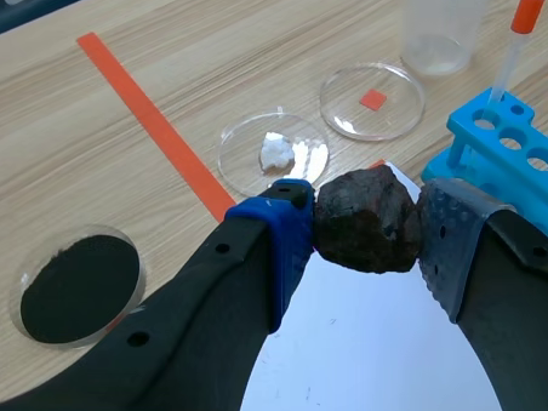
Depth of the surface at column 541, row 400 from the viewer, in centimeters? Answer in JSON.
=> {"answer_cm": 9}
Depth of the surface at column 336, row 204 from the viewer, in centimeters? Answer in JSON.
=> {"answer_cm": 14}
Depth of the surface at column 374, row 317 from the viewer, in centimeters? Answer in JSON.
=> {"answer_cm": 31}
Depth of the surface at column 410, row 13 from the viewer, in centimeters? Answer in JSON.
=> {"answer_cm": 39}
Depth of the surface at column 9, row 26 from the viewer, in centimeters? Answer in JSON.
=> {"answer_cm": 107}
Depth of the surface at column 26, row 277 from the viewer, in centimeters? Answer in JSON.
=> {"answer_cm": 36}
